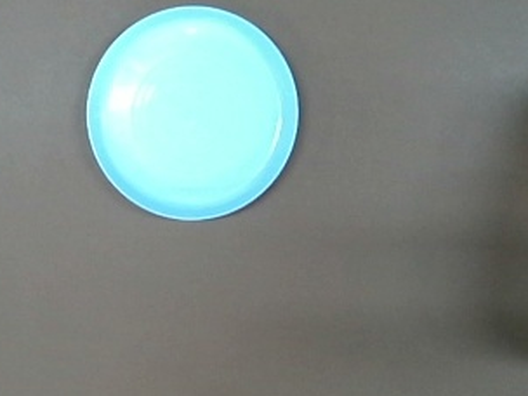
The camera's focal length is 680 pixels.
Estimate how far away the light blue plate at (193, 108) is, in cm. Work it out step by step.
Physical span ~ 18.5 cm
Edges: (192, 7), (192, 219)
Span in pixels = 219 - 7 = 212 px
Distance = focal length * physical span / span in pixels = 680 * 18.5 / 212 = 59.3 cm
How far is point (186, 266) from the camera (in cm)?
62.4
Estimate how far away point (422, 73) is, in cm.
58.9
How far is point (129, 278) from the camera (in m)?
0.629
